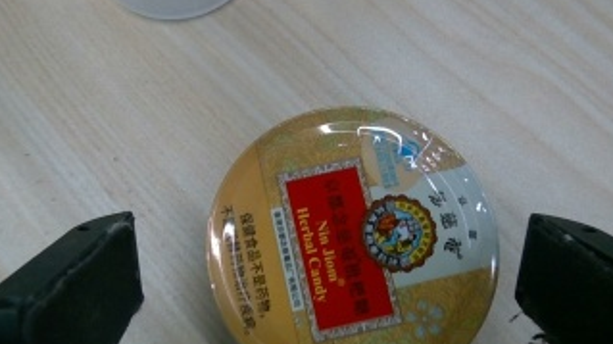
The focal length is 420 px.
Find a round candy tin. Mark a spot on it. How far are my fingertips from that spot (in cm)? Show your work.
Where the fingertips would meet: at (324, 227), depth ≈ 11.2 cm
Round candy tin: at (352, 239), depth ≈ 9.9 cm
Forward = object depth - fingertip depth = 9.9 - 11.2 = -1.3 cm
Right of the fingertips ≈ 0.6 cm
Down from the fingertips ≈ 0.2 cm
Straight-line distance = √(forward² + right² + down²) = √((-1.3)² + 0.6² + 0.2²) = 1.4 cm
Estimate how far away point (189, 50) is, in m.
0.134
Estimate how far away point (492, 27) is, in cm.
13.3
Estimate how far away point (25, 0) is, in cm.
13.9
